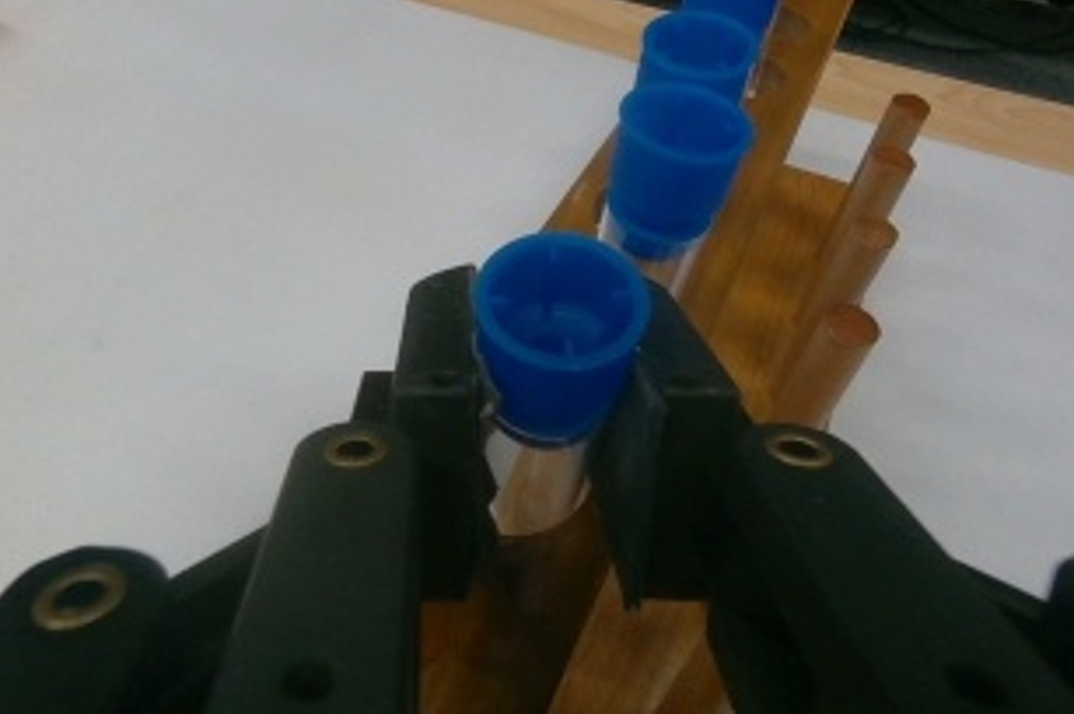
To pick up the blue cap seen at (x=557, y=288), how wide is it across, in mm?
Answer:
17 mm
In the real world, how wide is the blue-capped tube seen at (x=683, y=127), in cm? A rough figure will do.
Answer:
1 cm
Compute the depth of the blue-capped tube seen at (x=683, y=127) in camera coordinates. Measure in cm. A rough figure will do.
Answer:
8 cm
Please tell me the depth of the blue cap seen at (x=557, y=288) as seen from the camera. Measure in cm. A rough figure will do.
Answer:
9 cm
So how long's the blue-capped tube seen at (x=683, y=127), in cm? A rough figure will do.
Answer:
2 cm
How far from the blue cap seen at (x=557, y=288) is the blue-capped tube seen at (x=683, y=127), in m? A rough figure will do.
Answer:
0.02 m
